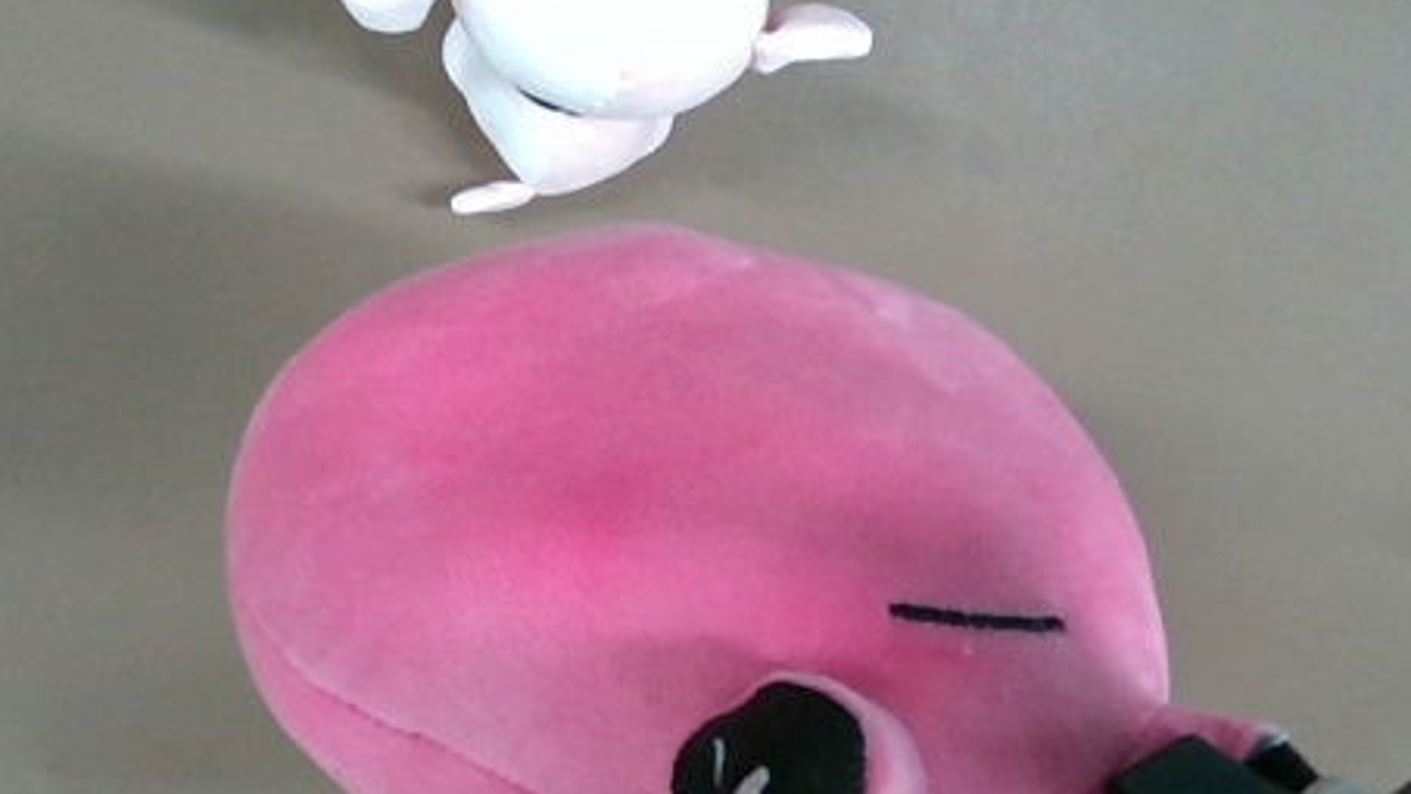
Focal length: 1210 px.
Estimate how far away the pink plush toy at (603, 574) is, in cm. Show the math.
True span: about 16.1 cm
Endpoints: (231, 515), (1163, 664)
Apparent span = sqrt((1163 - 231)^2 + (664 - 515)^2) = 944 px
Depth = focal length * true span / apparent span = 1210 * 16.1 / 944 = 20.6 cm
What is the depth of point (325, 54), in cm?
48.6
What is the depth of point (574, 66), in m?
0.378
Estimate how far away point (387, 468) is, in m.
0.200
